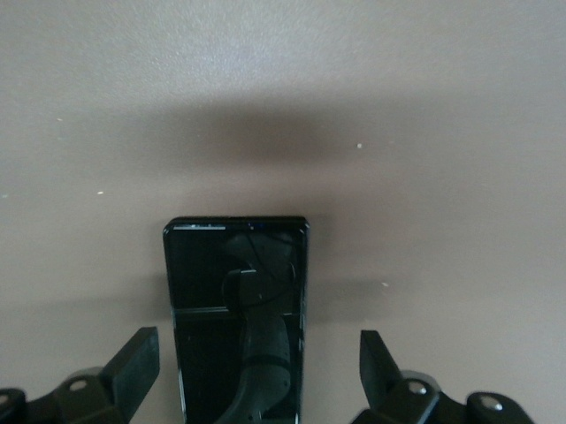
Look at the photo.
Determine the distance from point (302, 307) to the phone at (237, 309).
roughly 3.4 centimetres

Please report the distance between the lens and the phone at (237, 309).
roughly 17.8 centimetres

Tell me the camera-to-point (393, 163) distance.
roughly 16.6 centimetres

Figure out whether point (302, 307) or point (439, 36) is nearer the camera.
point (439, 36)

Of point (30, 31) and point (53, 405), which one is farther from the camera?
point (30, 31)

